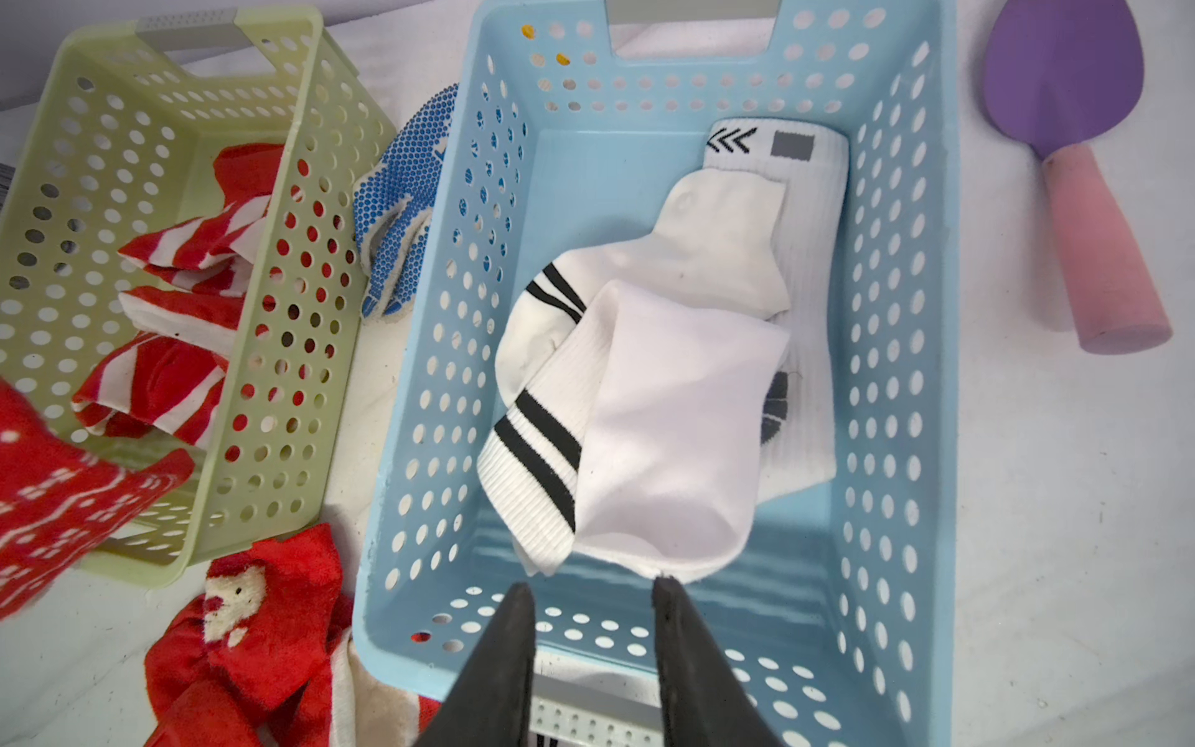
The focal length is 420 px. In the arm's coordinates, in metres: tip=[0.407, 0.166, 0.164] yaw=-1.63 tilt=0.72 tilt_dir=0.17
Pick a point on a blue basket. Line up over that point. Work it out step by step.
Blue basket: pixel (439, 324)
Spot straight below the gripper: (628, 549)
Error right in the image ≈ -0.087 m
Error up in the image ≈ 0.090 m
Image right, in the arm's axes = (cos(yaw), sin(yaw)) = (cos(-1.63), sin(-1.63)) = (-0.059, -0.998)
Image up, in the arm's axes = (-sin(yaw), cos(yaw)) = (0.998, -0.059)
Move = error right × image right + error up × image up = -0.087 × (-0.059, -0.998) + 0.090 × (0.998, -0.059) = (0.095, 0.082) m
Target = tip + move = (0.407, 0.166) + (0.095, 0.082) = (0.502, 0.248) m
Length of the move = √(0.095² + 0.082²) = 0.125 m
Already lined up (within 0.02 m)? 0.125 ≥ 0.02, so no
